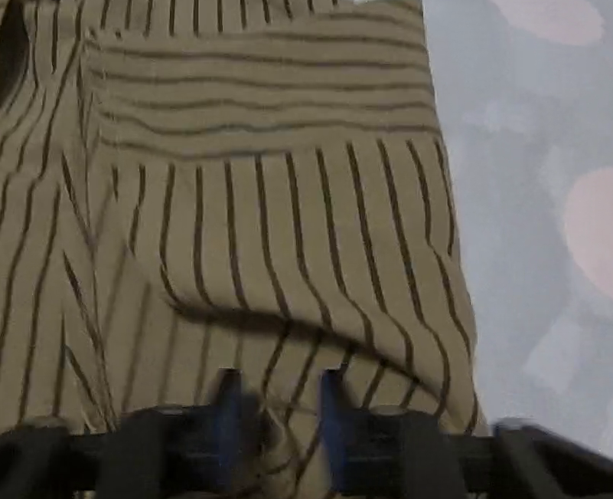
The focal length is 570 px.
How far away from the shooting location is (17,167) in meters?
0.196

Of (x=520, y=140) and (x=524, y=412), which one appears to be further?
(x=520, y=140)

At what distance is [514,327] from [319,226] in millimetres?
78

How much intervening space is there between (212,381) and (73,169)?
0.309 ft

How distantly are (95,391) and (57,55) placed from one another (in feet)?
0.464

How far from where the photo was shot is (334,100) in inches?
8.38

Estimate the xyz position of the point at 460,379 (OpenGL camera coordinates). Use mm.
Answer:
(45, -38, -161)

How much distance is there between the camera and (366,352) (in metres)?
0.167

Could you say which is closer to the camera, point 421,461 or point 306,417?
point 421,461

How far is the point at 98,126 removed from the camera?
0.203 meters

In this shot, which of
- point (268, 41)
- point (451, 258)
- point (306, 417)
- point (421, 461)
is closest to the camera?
point (421, 461)

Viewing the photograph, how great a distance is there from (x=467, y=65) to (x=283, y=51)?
87 mm

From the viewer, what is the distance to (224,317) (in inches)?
6.93

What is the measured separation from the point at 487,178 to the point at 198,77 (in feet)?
0.396

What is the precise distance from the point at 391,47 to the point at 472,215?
0.248 feet

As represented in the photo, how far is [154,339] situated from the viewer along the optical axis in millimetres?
174

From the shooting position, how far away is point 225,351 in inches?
6.81

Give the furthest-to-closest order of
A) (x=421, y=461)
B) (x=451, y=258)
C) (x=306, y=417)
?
(x=451, y=258)
(x=306, y=417)
(x=421, y=461)

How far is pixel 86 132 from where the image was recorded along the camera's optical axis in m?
0.202

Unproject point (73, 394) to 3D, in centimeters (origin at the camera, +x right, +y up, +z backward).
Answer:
(-7.2, -4.5, -16.4)

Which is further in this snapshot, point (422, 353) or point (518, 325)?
point (518, 325)

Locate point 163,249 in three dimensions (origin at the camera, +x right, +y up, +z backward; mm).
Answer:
(-47, 0, -184)

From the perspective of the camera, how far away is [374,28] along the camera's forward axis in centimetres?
22.5
